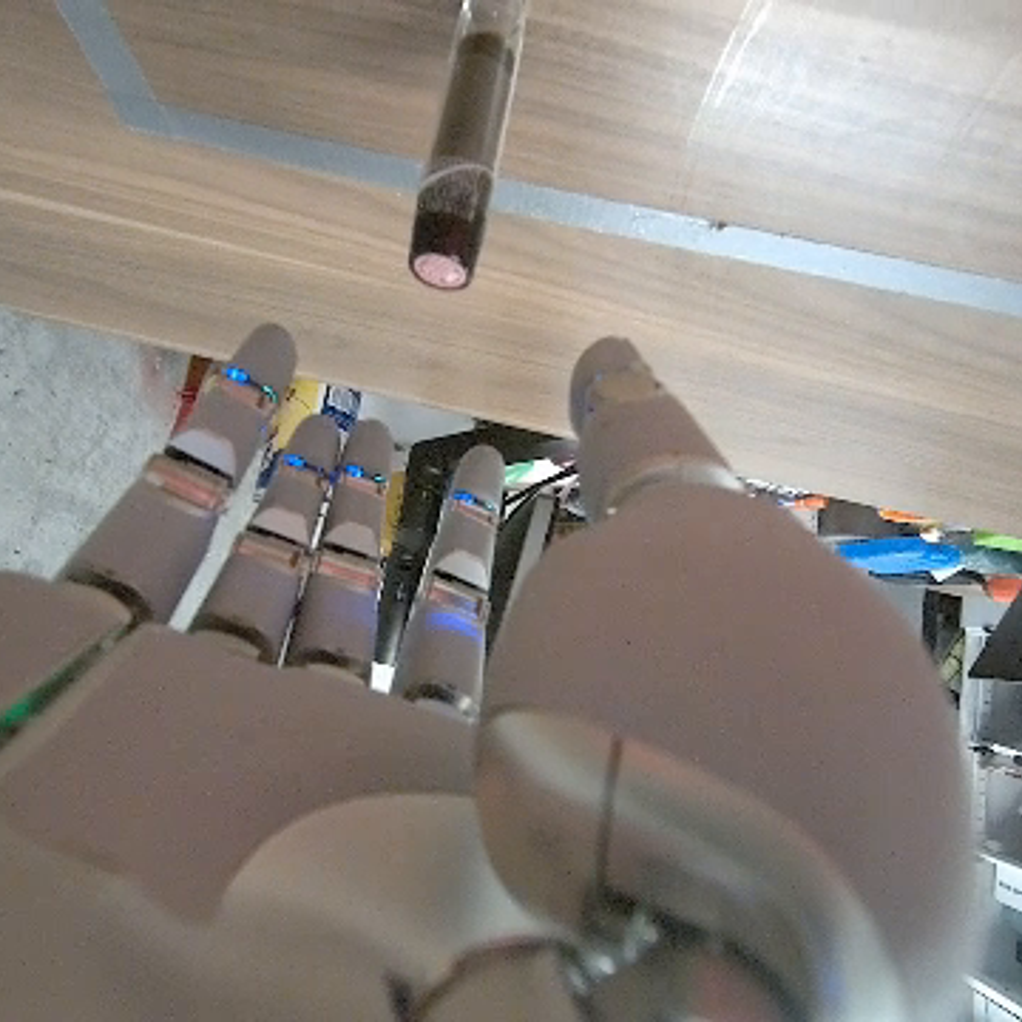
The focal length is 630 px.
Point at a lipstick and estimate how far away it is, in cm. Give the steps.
Location: (466, 143)
Endpoints: (434, 135), (501, 149)
Apparent size = sqrt((501 - 434)^2 + (149 - 135)^2) = 68 px
Real size ≈ 1.7 cm
Distance = focal length * real size / apparent size = 630 * 1.7 / 68 = 15.8 cm
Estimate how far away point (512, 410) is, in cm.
46.0
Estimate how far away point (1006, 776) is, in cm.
202.4
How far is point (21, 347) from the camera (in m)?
0.541
